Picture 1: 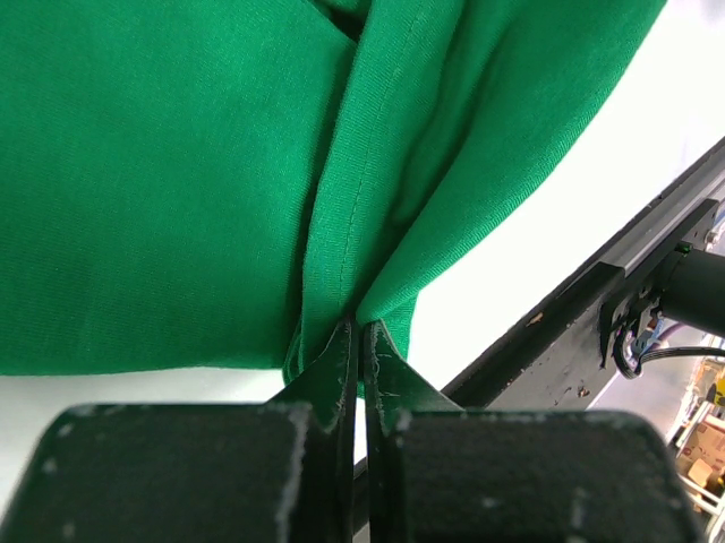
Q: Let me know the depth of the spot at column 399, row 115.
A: 12.9 centimeters
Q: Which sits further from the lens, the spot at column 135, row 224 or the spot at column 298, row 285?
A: the spot at column 298, row 285
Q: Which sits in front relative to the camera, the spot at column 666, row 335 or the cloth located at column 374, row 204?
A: the cloth located at column 374, row 204
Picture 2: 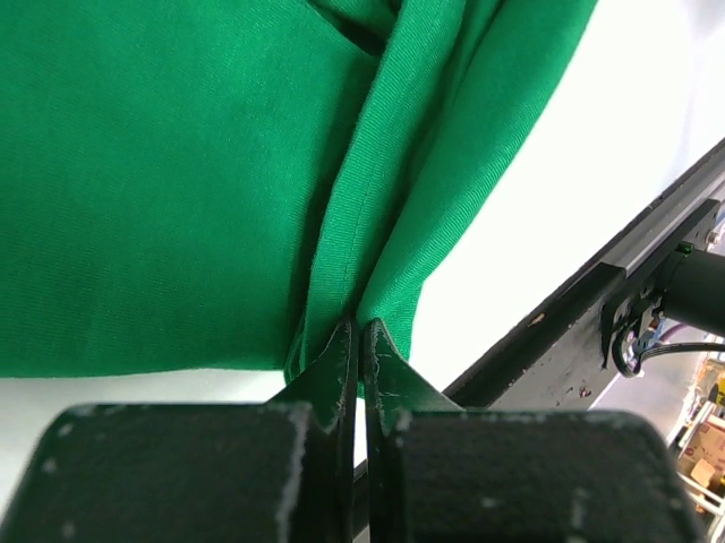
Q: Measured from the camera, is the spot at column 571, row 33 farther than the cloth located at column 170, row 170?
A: yes
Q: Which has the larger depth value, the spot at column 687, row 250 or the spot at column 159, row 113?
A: the spot at column 687, row 250
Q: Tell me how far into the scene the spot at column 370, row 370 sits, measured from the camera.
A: 9.9 centimeters
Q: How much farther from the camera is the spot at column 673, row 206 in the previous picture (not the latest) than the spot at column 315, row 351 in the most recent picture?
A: 23.0 centimeters
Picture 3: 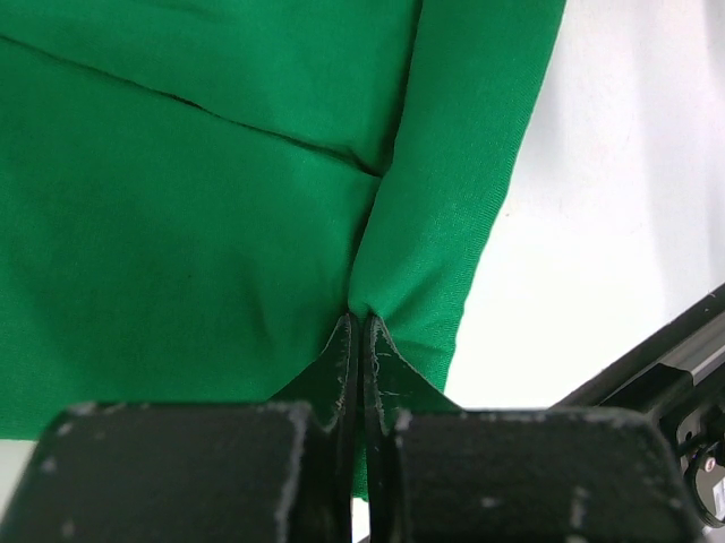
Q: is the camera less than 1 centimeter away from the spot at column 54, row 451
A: no
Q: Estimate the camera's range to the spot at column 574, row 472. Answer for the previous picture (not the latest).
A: 3.2 centimeters
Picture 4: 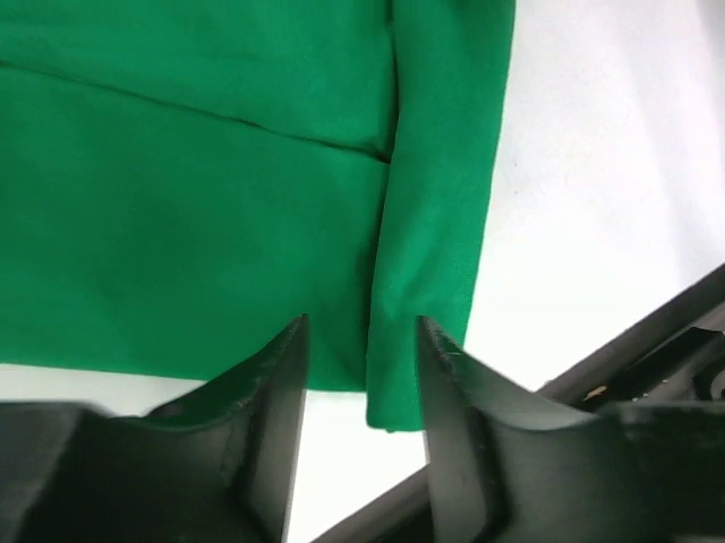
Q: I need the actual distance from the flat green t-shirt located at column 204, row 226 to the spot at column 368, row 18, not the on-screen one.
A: 10.6 centimeters
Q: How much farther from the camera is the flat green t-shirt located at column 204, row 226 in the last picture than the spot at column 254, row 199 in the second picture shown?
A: 4.7 centimeters
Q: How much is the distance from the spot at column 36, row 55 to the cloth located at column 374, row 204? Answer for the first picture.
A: 8.7 centimeters
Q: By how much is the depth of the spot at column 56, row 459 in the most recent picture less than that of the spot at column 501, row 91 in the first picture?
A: 9.6 centimeters
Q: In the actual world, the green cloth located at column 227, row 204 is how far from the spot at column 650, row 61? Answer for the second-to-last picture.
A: 21.0 centimeters
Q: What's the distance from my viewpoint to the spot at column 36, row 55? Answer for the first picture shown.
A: 8.0 centimeters
